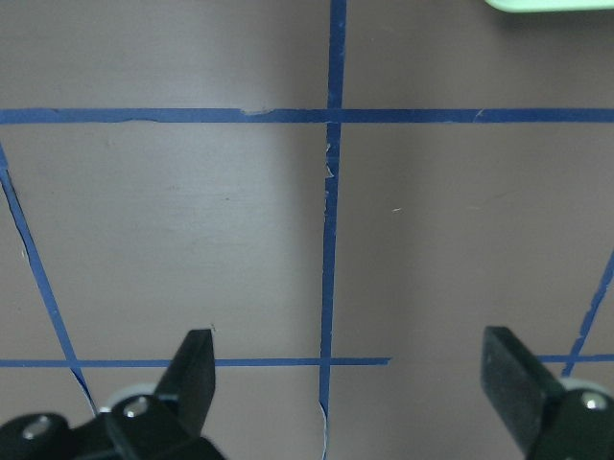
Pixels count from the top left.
(1) Check whether the distance from the camera to point (155, 398) exceeds 0.26 meters. (Y/N)
Solution: N.
(2) Check whether the distance from the camera to point (522, 75) exceeds 0.2 meters. (Y/N)
Solution: Y.
(3) Check whether the distance from the camera to point (224, 22) exceeds 0.13 meters. (Y/N)
Solution: Y.
(4) Check whether the distance from the camera to point (198, 38) exceeds 0.5 meters. (Y/N)
Solution: N.
